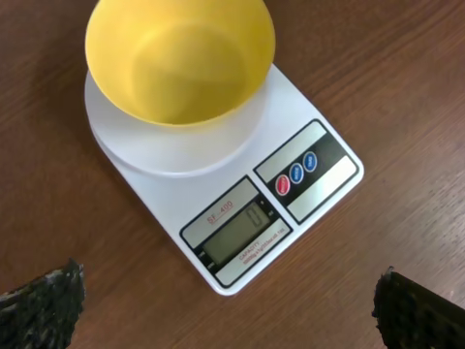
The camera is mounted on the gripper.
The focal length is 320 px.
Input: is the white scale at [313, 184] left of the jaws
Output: Nope.
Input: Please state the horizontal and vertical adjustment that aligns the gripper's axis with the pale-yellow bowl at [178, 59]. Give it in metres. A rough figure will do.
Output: 0.04 to the left, 0.05 up
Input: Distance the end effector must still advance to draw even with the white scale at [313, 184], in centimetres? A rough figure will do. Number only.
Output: 15
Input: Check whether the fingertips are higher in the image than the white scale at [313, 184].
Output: Nope.
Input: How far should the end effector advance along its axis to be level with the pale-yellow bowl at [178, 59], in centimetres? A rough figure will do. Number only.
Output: 19
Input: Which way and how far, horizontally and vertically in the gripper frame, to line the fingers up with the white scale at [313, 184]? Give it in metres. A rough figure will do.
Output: 0.06 to the right, 0.04 down
